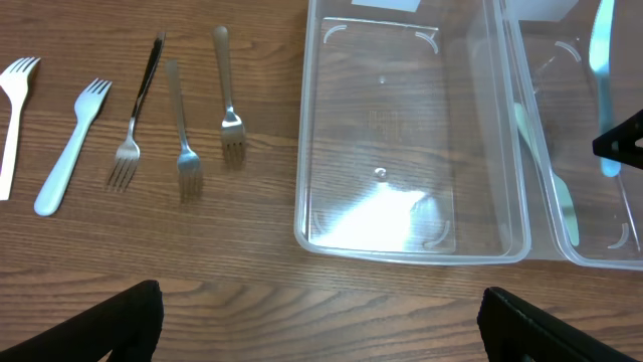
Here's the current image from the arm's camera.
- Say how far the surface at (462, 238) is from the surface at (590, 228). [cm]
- 15.1 centimeters
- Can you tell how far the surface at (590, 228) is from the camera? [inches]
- 14.2 inches
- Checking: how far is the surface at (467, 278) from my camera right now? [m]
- 0.335 meters
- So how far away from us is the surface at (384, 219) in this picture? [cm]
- 34.6 centimeters
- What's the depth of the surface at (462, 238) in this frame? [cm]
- 34.7 centimeters
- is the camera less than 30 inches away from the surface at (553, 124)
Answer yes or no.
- Yes
